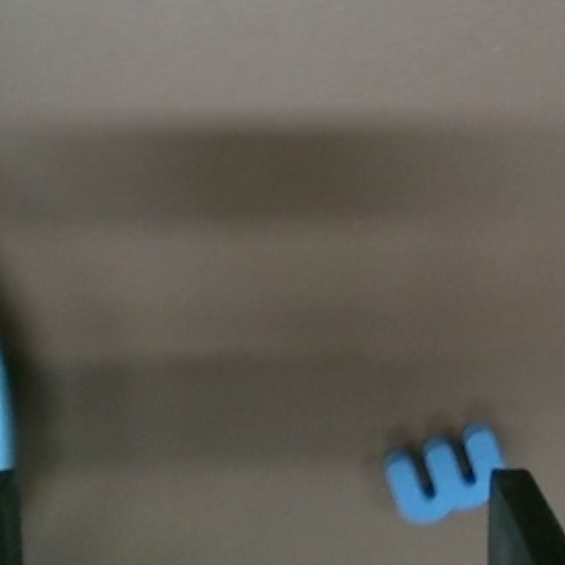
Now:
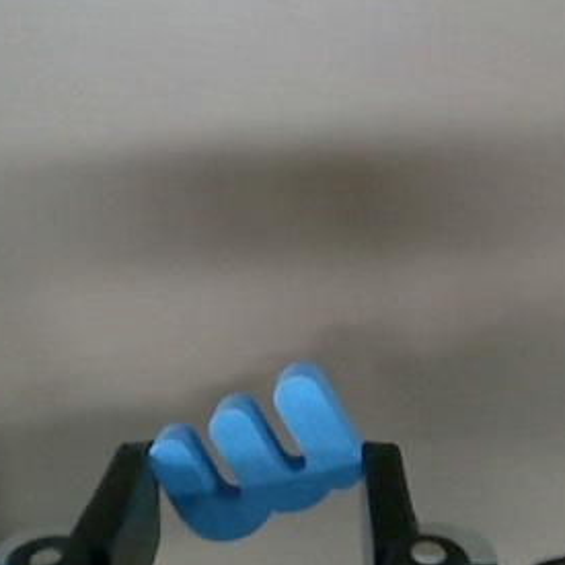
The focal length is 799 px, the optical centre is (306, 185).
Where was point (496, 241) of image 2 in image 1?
[482, 277]
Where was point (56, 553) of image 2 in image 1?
on the gripper
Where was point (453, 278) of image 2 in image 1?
[445, 301]
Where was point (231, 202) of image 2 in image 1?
[282, 221]
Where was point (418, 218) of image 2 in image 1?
[425, 252]
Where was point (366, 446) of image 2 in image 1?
on the gripper
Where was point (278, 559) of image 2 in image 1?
[276, 505]
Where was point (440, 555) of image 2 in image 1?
on the gripper
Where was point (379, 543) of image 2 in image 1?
on the gripper
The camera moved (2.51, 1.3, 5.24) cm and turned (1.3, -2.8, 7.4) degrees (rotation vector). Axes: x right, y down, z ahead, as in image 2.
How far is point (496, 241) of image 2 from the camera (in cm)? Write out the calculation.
In image 1: (482, 277)
Lens distortion: small
Without the rotation = (482, 277) rotated by (-1.3, 2.8, -7.4) degrees = (536, 270)
Parallax in x = 536 - 496 = 40 px
Pixels from centre = 536 - 306 = 230 px
Depth = (focal length · move right - pixels from centre · move ahead) / parallax = (799 · 2.51 - 230 · 5.24) / 40 = (2005.49 - 1205.2) / 40 = 800.29 / 40 = 20.0 cm
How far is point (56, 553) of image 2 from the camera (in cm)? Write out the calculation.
In image 1: it moves with the camera, so can't triangulate
Depth ≈ 11.6 cm
